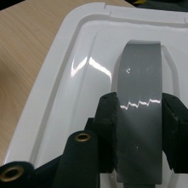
the spot at [141, 161] depth (from camera): 8.7 cm
line length the spot at [179, 8] to the spot at [37, 5]: 142.1 cm
the spot at [157, 174] camera range: 8.5 cm
the spot at [8, 30] depth estimate: 40.3 cm
camera-to-spot at [41, 177] distance: 6.4 cm
direct distance the spot at [8, 30]–the spot at [157, 174]: 41.2 cm
